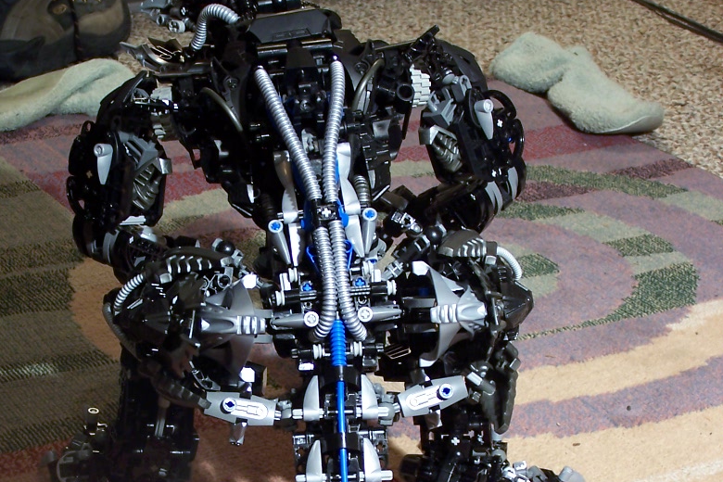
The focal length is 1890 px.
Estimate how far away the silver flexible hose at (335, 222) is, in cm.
95.6
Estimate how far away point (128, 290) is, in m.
0.978
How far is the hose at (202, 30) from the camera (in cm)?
115.5
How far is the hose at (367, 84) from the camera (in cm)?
102.0
